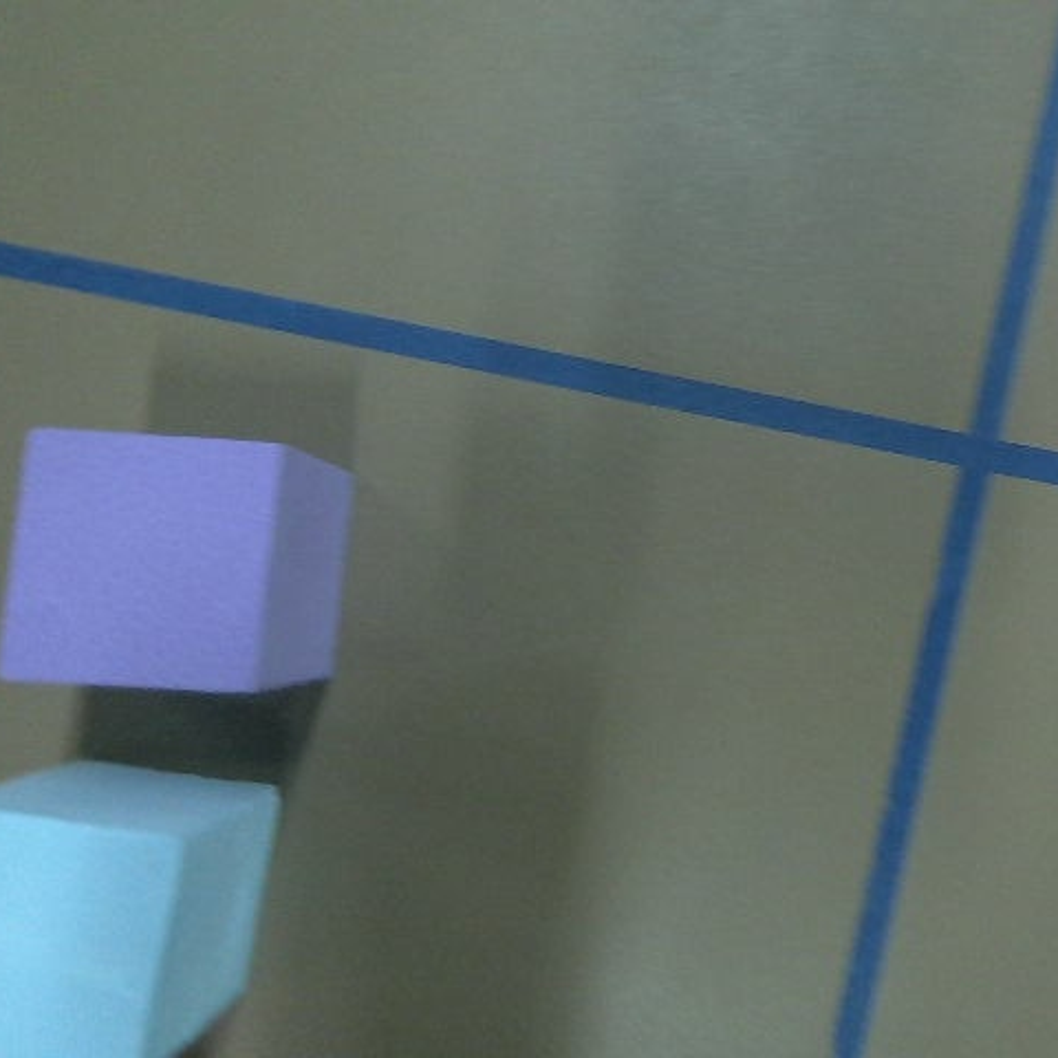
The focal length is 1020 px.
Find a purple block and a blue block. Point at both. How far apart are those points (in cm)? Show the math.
Purple block: at (175, 560), depth ≈ 24.1 cm
Blue block: at (115, 876), depth ≈ 23.3 cm
Gap in the image plane ≈ 7.3 cm
Depth gap = 24.1 − 23.3 = 0.8 cm
Total distance = √(gap in the image plane² + depth gap²) = √(7.3² + 0.8²) = 7.3 cm
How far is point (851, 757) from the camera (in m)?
0.306
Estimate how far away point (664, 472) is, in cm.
30.8
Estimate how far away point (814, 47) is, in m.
0.316
